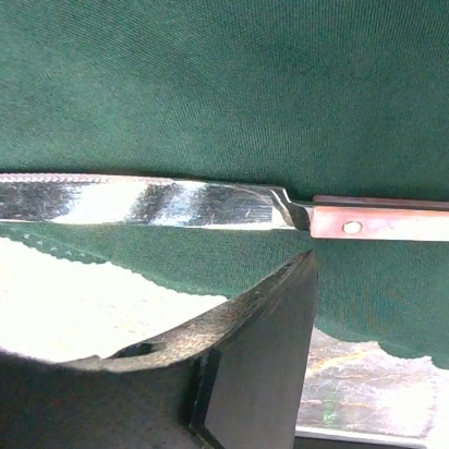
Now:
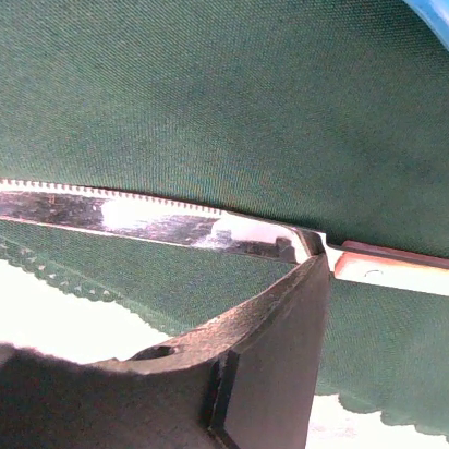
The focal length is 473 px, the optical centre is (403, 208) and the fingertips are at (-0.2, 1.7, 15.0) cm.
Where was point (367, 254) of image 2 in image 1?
[342, 206]
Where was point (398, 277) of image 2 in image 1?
[382, 226]
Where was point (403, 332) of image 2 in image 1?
[423, 271]
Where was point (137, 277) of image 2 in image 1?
[116, 242]
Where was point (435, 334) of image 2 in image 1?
out of view
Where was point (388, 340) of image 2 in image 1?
[409, 280]
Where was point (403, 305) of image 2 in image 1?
[412, 246]
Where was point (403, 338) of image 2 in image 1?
[425, 277]
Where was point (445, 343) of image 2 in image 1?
out of view
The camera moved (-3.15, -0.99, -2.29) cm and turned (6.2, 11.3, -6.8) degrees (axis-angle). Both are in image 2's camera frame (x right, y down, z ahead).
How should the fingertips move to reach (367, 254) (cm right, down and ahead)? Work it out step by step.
In image 1: (342, 206)
Lens distortion: small
Corrected for the turn = (342, 206) rotated by (-6.2, -11.3, 6.8) degrees = (241, 245)
Shift in x = 241 - 367 = -126 px
Pixels from centre = 241 - 403 = -162 px
Depth = (focal length * move right - pixels from centre * move ahead) / shift = (473 * (-3.15) - (-162) * (-2.29)) / (-126) = (-1489.95 - 370.98) / (-126) = -1860.93 / (-126) = 14.8 cm
Right of the camera = (x - centre x) * depth / focal length = (367 - 403) * 14.8 / 473 = -1.1 cm
Down from the camera = (y - centre y) * depth / focal length = (254 - 208) * 14.8 / 473 = 1.4 cm
Offset = (right, down, depth) - fingertips = (-1.1, 1.4, 14.8) - (-0.2, 1.7, 15.0) = (-0.9, -0.3, -0.2) cm
Between the fingers? yes
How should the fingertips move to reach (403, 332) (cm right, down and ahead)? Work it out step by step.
In image 1: (423, 271)
Lens distortion: small
Corrected for the turn = (423, 271) rotated by (-6.2, -11.3, 6.8) degrees = (318, 322)
Shift in x = 318 - 403 = -85 px
Pixels from centre = 318 - 403 = -85 px
Depth = (focal length * move right - pixels from centre * move ahead) / shift = (473 * (-3.15) - (-85) * (-2.29)) / (-85) = (-1489.95 - 194.65) / (-85) = -1684.6 / (-85) = 19.8 cm
Right of the camera = (x - centre x) * depth / focal length = (403 - 403) * 19.8 / 473 = 0.0 cm
Down from the camera = (y - centre y) * depth / focal length = (332 - 208) * 19.8 / 473 = 5.2 cm
Offset = (right, down, depth) - fingertips = (0.0, 5.2, 19.8) - (-0.2, 1.7, 15.0) = (0.2, 3.5, 4.8) cm
Between the fingers? no
